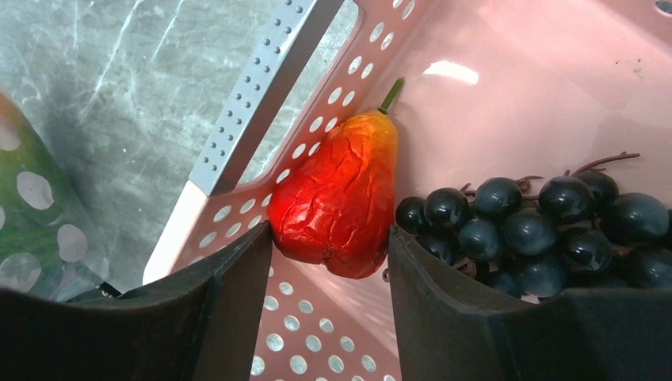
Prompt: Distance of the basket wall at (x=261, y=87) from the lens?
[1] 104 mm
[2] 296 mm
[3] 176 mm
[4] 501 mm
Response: 1

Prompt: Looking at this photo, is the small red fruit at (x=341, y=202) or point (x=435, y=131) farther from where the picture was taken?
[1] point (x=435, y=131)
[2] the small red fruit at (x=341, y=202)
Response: 1

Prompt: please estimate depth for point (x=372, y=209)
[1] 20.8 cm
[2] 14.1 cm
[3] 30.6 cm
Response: 2

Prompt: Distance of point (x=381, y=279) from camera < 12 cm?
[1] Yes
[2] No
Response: 2

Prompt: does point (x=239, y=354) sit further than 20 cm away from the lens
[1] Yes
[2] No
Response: 2

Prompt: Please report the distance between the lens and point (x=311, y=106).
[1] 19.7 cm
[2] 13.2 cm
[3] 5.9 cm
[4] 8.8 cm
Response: 2

